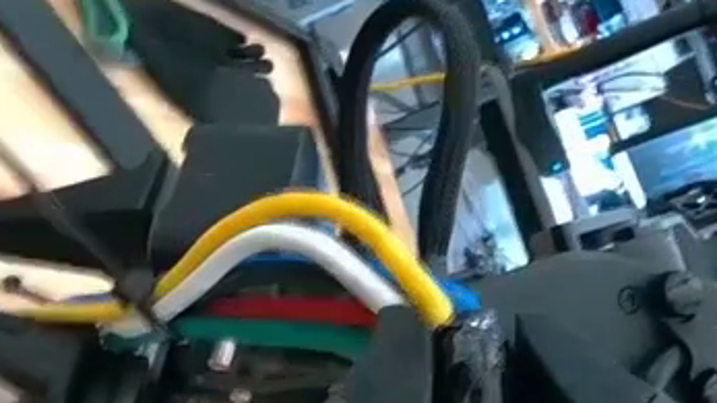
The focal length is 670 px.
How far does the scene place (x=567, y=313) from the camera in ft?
0.569

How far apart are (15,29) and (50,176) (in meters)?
0.096

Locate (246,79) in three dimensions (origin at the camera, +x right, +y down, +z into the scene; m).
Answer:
(-0.103, -0.114, 0.649)

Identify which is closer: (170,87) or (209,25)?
(170,87)

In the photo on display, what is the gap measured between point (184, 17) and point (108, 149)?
0.175 metres

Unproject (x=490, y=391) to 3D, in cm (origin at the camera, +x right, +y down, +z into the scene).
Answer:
(1.7, 2.5, 8.4)

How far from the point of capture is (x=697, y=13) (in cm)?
105.4

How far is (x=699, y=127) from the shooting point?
96.5 cm

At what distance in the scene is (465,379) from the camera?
0.084m

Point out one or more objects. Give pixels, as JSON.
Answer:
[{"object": "cables", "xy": [279, 236]}]

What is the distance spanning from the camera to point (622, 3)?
3892 mm

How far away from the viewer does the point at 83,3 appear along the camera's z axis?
506 millimetres

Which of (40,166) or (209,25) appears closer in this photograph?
(40,166)

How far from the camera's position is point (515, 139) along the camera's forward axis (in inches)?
41.75

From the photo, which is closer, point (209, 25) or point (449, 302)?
point (449, 302)

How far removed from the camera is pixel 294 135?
0.183 metres

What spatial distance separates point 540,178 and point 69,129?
30.22 inches

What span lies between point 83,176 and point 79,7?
0.445 feet
